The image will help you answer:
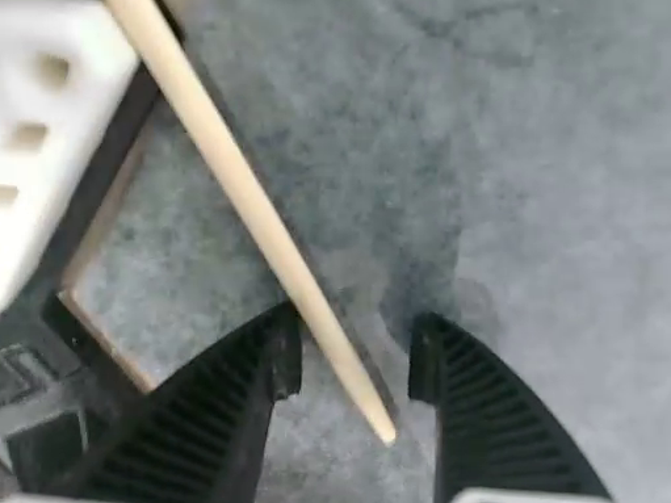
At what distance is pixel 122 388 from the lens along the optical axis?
131 millimetres

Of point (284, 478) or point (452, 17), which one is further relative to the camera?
point (284, 478)

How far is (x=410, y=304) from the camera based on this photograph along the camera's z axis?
0.393ft

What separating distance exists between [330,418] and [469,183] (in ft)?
0.211

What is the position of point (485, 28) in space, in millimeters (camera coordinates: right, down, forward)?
(23, -35, 91)

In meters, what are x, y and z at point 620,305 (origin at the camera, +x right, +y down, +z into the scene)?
(0.058, 0.011, 0.120)

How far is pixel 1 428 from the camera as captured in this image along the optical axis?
0.438 feet

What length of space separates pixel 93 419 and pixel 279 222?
0.215ft

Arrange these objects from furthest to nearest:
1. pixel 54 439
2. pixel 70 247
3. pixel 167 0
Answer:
pixel 54 439 → pixel 70 247 → pixel 167 0

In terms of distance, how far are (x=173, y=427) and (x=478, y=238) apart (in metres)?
0.063

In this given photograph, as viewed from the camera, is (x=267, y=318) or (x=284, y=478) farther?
(x=284, y=478)

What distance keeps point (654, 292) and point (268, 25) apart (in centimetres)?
9.0

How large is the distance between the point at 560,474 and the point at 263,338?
5.6cm

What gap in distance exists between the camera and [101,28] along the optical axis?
0.081m

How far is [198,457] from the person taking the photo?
0.089 m

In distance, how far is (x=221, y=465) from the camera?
0.288 feet

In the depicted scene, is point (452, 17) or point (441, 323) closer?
point (452, 17)

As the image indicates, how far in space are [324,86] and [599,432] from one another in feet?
0.338

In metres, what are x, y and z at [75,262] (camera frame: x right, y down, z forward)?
(-0.050, 0.002, 0.116)

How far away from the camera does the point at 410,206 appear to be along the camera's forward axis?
108 millimetres

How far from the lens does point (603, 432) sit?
139mm

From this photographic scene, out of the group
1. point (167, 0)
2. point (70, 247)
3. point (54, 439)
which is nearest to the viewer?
point (167, 0)

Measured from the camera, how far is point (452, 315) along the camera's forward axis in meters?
0.122
